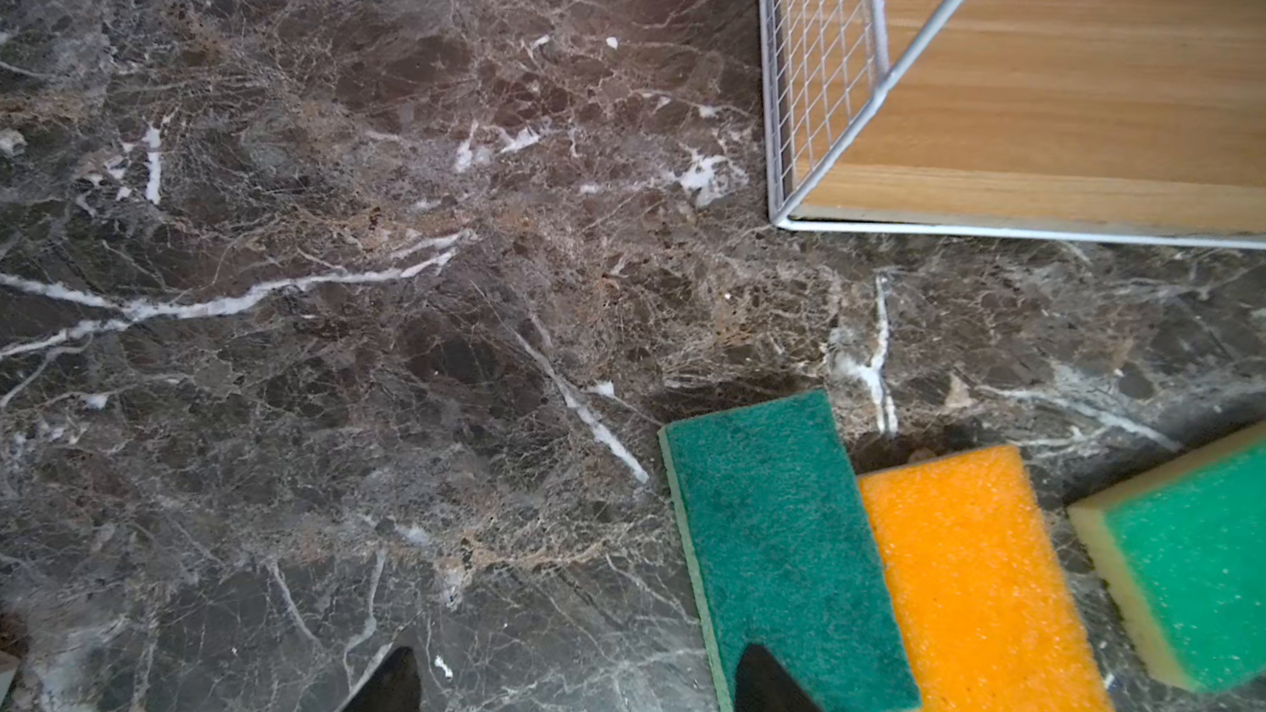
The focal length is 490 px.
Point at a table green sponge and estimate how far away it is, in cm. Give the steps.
Position in the image: (769, 511)
Edges: (695, 590), (875, 548)
Size in pixels = √((875 - 695)² + (590 - 548)²) = 185 px
Physical size ≈ 7.3 cm
Depth = focal length × physical size / size in pixels = 490 × 7.3 / 185 = 19.3 cm
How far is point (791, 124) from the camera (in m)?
0.237
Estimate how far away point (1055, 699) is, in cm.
18.3
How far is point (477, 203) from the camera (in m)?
0.239
